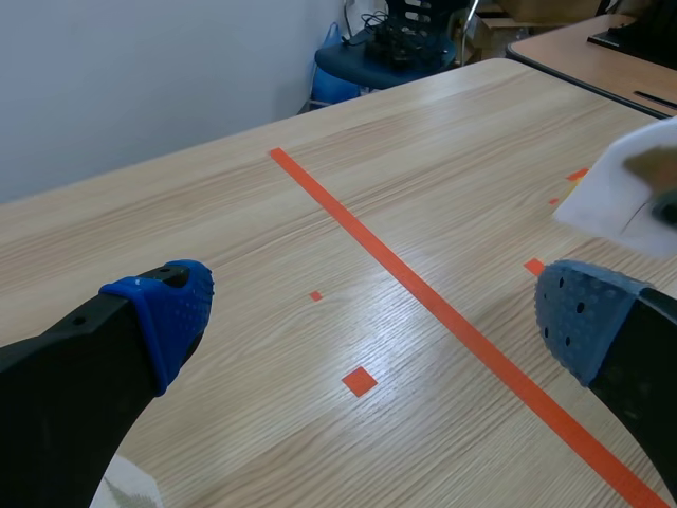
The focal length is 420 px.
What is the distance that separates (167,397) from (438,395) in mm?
200

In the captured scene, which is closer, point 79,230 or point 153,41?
point 79,230

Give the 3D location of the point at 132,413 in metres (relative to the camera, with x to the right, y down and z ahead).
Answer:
(-0.044, 0.032, 0.087)

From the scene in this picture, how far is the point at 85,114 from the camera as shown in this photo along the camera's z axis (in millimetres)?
1041

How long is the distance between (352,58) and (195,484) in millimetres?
1536

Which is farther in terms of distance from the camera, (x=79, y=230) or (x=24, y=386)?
(x=79, y=230)

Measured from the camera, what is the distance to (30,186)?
102.0cm

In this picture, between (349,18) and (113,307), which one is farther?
(349,18)

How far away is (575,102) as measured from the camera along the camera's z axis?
0.657m

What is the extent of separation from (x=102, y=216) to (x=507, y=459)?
43.9 cm

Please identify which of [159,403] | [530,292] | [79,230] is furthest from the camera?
[79,230]

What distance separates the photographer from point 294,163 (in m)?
0.515

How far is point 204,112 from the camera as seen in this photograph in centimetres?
132.8

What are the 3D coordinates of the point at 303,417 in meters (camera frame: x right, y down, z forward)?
(-0.028, 0.111, 0.295)

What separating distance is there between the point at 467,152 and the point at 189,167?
35.2 centimetres

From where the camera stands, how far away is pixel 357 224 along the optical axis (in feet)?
1.442

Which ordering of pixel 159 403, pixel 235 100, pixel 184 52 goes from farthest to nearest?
1. pixel 235 100
2. pixel 184 52
3. pixel 159 403

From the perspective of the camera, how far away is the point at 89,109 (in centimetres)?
104.2

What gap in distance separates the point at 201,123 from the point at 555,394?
1319 mm

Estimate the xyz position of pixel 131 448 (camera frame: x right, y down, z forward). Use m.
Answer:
(-0.142, 0.125, 0.277)

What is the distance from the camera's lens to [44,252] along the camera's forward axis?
400 millimetres

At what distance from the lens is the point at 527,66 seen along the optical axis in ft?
2.438

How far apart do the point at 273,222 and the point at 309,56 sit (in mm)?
1411
